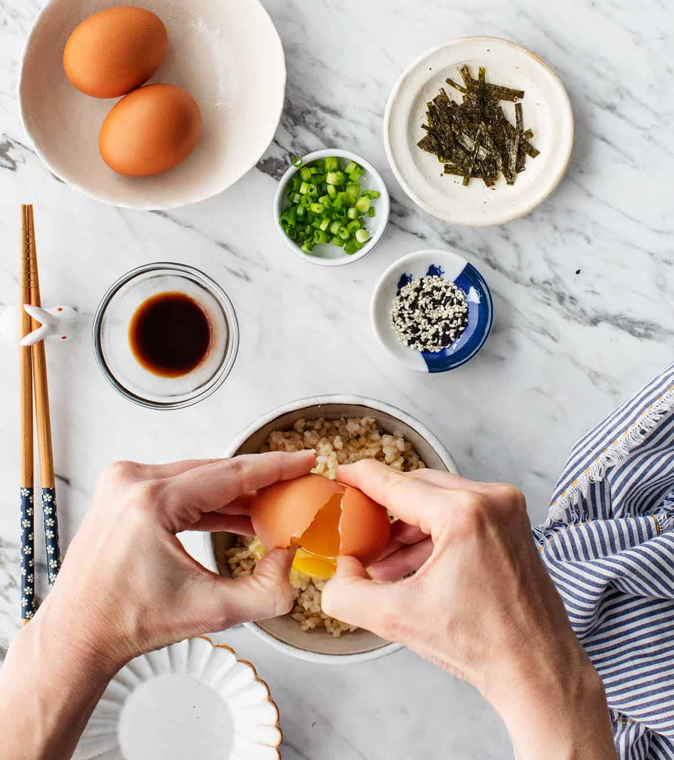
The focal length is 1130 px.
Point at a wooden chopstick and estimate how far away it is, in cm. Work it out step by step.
Location: (25, 428)
Endpoints: (22, 206), (25, 622)
Span in pixels = √((25 - 22)² + (622 - 206)²) = 416 px
Actual span ≈ 22.6 cm
Distance = focal length × actual span / span in pixels = 1130 × 22.6 / 416 = 61.4 cm
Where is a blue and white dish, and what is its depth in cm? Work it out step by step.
Location: (449, 273)
Endpoints: (393, 264), (475, 353)
Span in pixels = √((475 - 393)² + (353 - 264)²) = 121 px
Actual span ≈ 6.6 cm
Distance = focal length × actual span / span in pixels = 1130 × 6.6 / 121 = 61.6 cm
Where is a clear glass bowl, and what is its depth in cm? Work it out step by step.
Location: (121, 350)
Endpoints: (143, 266), (184, 406)
Span in pixels = √((184 - 143)² + (406 - 266)²) = 146 px
Actual span ≈ 7.9 cm
Distance = focal length × actual span / span in pixels = 1130 × 7.9 / 146 = 61.1 cm
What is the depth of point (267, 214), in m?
0.624
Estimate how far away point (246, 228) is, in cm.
62.4
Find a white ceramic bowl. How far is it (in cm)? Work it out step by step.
Location: (251, 444)
Endpoints: (299, 656), (347, 397)
Span in pixels = √((347 - 299)² + (656 - 397)²) = 263 px
Actual span ≈ 13.3 cm
Distance = focal length × actual span / span in pixels = 1130 × 13.3 / 263 = 57.1 cm
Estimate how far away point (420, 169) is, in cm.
61.8
